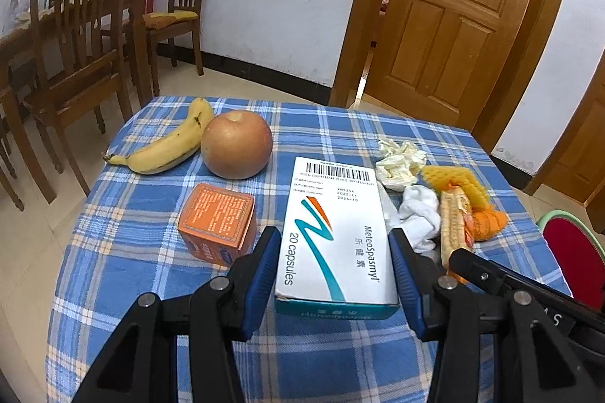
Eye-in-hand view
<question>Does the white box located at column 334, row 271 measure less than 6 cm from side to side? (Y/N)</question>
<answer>Y</answer>
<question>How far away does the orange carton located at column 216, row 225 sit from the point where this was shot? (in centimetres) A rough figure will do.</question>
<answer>Depth: 16 cm.</answer>
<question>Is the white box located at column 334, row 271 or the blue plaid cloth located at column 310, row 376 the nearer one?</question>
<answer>Should be the white box.</answer>
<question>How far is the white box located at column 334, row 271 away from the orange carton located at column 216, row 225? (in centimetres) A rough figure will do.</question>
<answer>I'd say 10 cm.</answer>
